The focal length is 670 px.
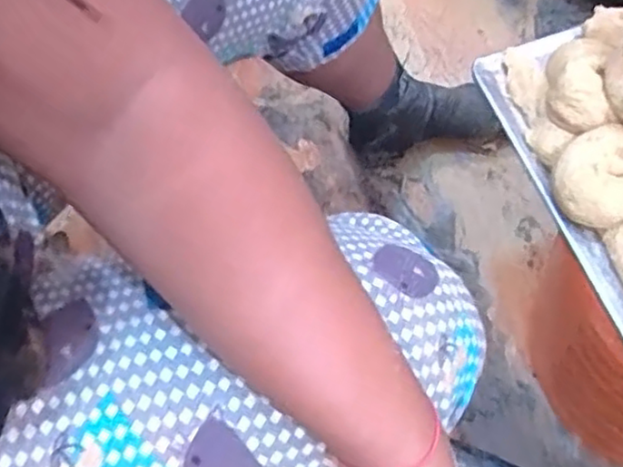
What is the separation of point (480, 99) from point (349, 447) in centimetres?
57.9

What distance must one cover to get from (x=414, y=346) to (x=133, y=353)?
14.3 cm

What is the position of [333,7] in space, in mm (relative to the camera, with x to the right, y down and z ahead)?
(19, -187, 540)

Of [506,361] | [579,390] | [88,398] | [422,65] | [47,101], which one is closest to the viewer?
[47,101]

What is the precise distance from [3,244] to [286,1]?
0.25 m

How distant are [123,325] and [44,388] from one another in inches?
1.73

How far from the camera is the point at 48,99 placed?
0.26 metres

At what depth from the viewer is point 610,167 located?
16.28 inches

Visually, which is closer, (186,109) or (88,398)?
(186,109)

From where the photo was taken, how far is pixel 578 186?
413 millimetres

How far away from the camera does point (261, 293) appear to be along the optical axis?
0.980 ft

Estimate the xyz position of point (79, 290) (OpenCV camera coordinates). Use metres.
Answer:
(-0.123, 0.029, 0.395)

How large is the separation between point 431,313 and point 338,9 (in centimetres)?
29.0

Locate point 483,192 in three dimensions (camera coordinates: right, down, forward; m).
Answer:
(0.219, -0.053, 0.827)

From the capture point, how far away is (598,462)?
675mm

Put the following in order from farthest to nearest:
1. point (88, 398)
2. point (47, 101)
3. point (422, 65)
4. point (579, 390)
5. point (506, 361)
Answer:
point (422, 65), point (506, 361), point (579, 390), point (88, 398), point (47, 101)

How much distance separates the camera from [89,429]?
0.35m

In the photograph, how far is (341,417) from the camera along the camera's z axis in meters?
0.31

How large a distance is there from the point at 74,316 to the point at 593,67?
359 millimetres

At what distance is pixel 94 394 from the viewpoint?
0.35 m

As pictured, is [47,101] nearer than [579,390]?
Yes

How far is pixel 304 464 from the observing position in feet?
1.18
